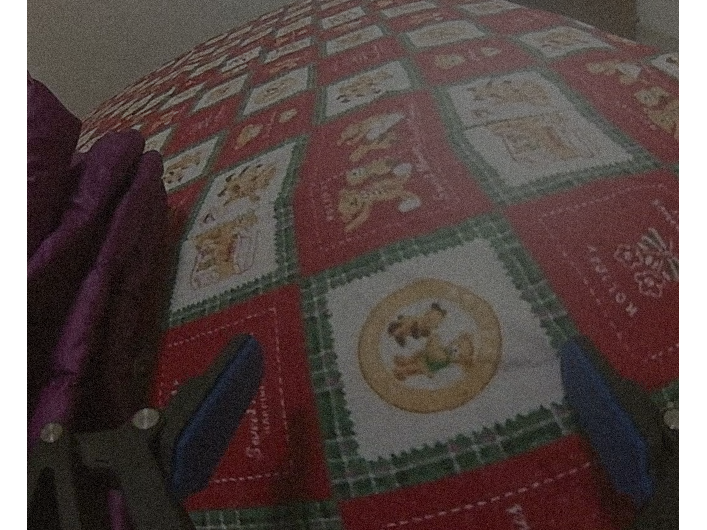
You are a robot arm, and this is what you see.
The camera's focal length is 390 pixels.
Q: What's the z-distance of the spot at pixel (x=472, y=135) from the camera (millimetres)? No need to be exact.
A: 191 millimeters
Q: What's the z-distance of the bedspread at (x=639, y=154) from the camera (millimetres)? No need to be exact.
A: 140 millimeters
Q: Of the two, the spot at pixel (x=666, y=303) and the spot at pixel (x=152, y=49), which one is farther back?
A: the spot at pixel (x=152, y=49)
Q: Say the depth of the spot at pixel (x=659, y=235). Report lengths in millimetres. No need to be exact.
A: 113 millimeters
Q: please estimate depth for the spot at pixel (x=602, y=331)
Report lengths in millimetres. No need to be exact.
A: 103 millimeters
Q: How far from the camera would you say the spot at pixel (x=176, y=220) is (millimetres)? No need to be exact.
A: 243 millimeters
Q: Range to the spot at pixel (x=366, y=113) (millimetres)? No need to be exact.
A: 249 millimeters
